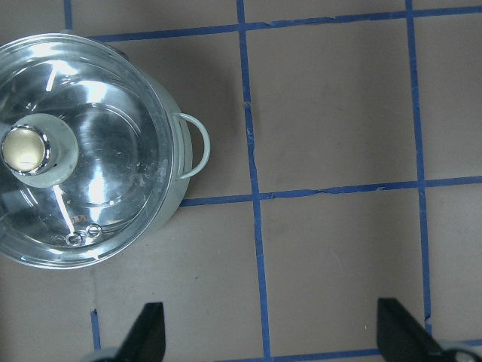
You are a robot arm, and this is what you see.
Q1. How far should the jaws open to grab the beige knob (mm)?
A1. 39 millimetres

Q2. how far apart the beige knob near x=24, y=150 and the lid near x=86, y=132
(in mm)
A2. 132 millimetres

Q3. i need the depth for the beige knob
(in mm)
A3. 299 millimetres

